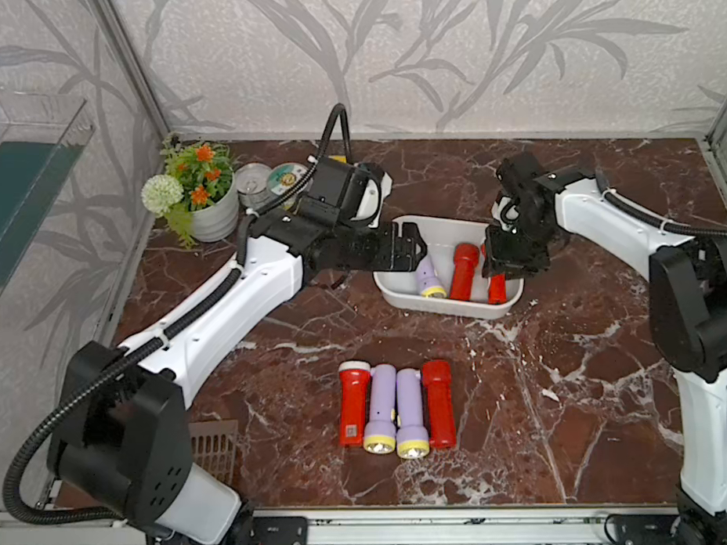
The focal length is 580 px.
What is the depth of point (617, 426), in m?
0.86
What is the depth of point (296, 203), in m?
0.68
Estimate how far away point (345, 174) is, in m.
0.66
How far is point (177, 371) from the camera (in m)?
0.45
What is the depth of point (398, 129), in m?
1.26
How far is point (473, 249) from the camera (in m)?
1.00
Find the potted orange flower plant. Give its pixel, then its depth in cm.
(197, 193), 96.9 cm
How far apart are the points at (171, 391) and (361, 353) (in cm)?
52.6
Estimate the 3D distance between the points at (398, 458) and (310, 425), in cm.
14.1
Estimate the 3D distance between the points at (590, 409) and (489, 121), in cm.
62.1
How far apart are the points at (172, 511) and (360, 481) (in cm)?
33.6
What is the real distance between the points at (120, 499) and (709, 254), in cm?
57.6
